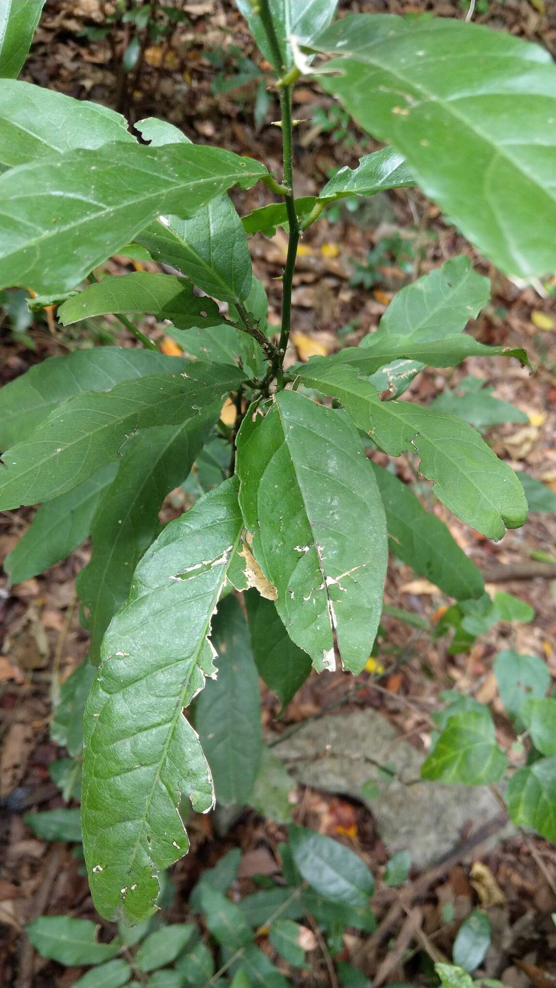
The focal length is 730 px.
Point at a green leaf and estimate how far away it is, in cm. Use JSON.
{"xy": [155, 705], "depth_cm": 29.3}
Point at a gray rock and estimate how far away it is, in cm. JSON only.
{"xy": [397, 798], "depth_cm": 66.4}
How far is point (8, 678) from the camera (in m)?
0.63
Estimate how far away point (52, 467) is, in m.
0.30
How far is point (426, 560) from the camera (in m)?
0.42
